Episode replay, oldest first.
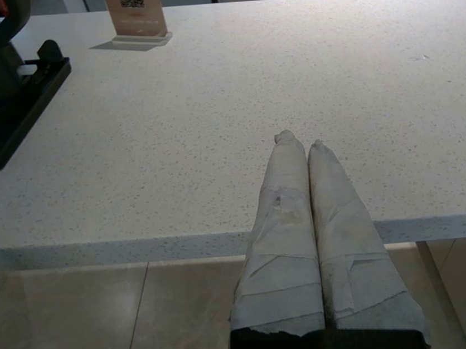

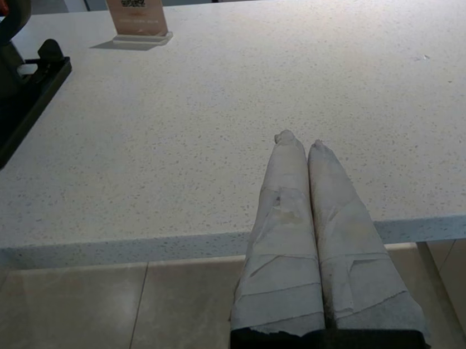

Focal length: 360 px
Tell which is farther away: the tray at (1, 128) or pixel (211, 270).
The more distant is pixel (211, 270).
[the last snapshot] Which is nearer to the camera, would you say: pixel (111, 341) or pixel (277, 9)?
I'd say pixel (277, 9).
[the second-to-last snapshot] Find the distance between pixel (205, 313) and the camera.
Depth: 125.6 centimeters.
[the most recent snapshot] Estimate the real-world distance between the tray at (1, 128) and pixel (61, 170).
11.8 centimeters
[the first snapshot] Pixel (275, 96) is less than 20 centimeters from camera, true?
no
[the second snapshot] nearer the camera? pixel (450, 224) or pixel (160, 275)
The closer one is pixel (450, 224).
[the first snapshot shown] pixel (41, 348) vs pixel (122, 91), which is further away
Pixel (41, 348) is farther.
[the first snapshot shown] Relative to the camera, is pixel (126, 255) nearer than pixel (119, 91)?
yes
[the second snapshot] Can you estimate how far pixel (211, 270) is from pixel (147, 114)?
About 99.2 centimeters apart.
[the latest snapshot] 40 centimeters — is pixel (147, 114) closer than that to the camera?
no
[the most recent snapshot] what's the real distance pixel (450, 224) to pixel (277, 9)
It's about 53.9 centimeters.
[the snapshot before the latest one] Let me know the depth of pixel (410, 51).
52.0 centimeters.
